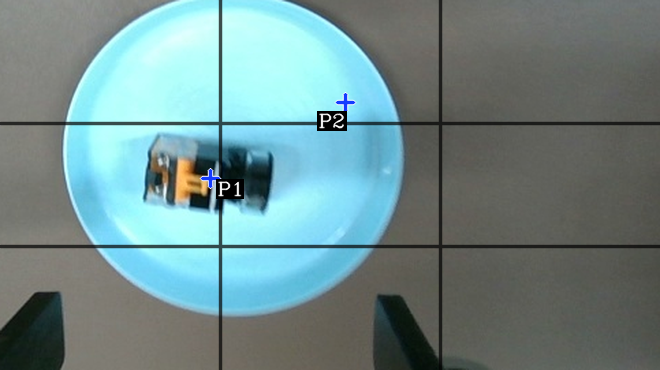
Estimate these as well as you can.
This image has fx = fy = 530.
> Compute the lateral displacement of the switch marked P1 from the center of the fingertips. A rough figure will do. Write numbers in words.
left one centimetre
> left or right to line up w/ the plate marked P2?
right
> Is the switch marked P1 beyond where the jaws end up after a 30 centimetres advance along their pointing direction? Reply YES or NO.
NO
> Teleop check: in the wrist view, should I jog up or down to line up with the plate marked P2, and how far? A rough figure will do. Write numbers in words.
up six centimetres
